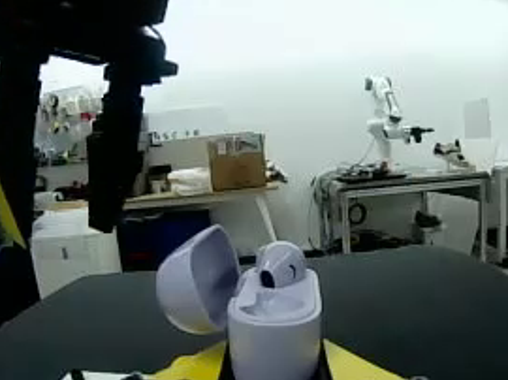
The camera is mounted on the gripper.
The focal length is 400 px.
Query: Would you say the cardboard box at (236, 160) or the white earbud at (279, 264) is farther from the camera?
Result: the cardboard box
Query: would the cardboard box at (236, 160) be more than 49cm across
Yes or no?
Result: no
